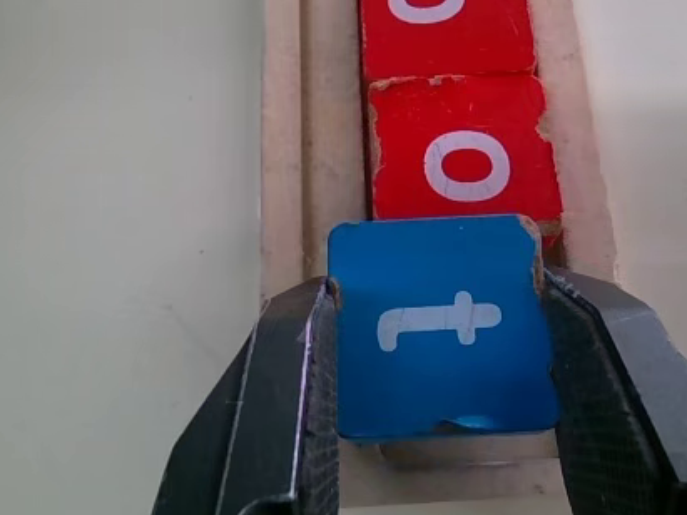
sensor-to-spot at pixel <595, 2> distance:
133 mm
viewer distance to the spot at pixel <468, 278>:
96 mm
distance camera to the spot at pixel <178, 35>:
144 mm
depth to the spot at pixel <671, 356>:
68 mm
